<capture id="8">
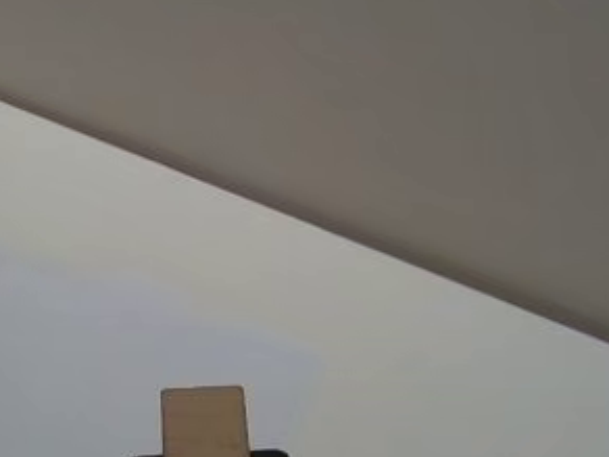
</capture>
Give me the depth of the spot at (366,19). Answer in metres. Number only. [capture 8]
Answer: 0.338
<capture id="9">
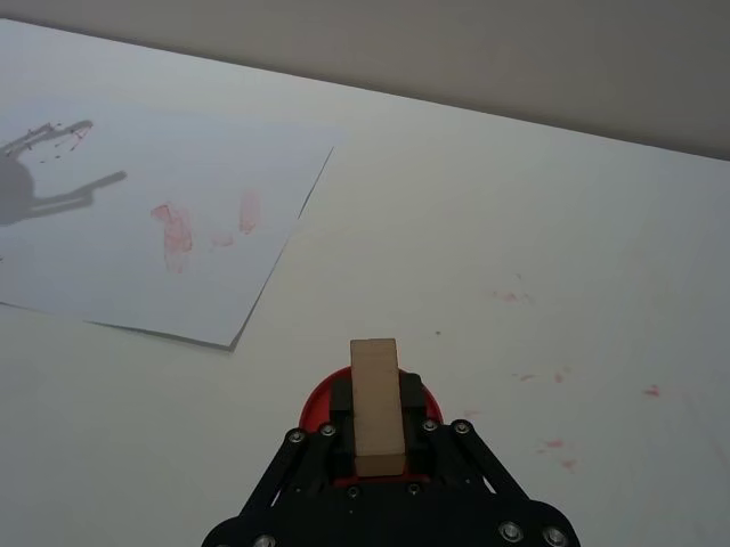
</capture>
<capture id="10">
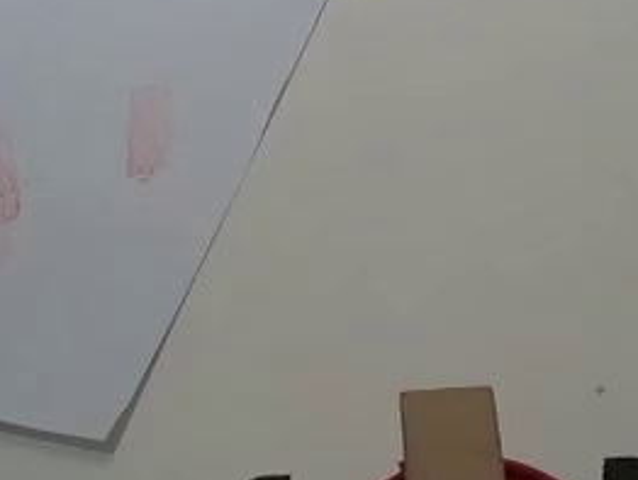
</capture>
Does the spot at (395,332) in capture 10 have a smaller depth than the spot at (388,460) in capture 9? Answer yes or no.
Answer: No
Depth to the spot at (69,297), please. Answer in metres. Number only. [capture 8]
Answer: 0.350
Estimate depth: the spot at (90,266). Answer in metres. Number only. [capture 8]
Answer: 0.366
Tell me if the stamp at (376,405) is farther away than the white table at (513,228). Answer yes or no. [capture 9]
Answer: No
